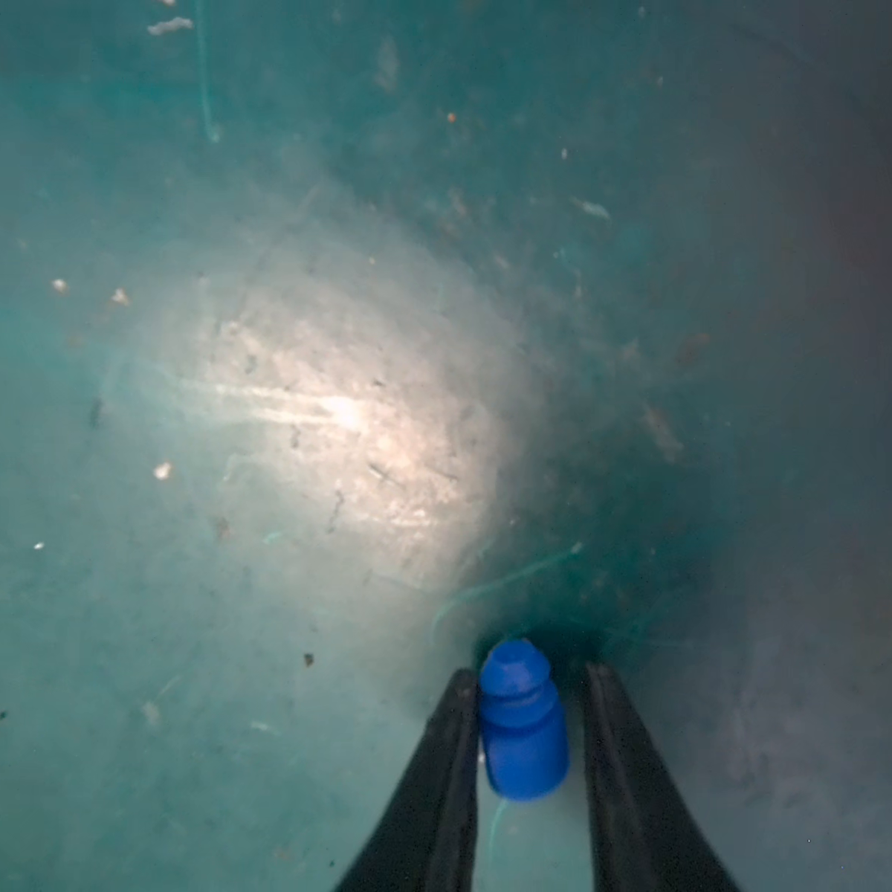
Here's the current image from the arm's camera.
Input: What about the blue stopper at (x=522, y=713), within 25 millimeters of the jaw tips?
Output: yep
